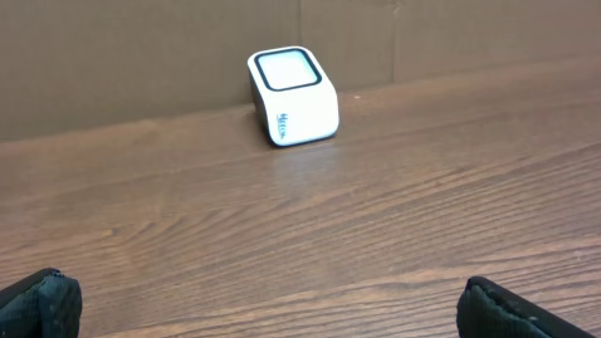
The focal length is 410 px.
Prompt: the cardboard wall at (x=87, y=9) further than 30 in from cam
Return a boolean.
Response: False

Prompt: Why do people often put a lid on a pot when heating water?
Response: A lid keeps the heat in, so the water boils sooner.

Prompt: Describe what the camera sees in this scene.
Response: A small device with rounded corners and a square panel on its top rests on a wood-grain surface. Behind it is a plain upright backdrop. Two dark gripper tips show at the lower left and lower right corners.

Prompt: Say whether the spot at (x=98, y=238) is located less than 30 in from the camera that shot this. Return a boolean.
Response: True

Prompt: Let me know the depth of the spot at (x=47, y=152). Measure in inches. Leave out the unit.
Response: 20.5

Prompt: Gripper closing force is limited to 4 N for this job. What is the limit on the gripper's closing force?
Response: 4 N

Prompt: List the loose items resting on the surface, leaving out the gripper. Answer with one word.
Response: device

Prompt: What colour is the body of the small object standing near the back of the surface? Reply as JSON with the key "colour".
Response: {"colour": "white"}

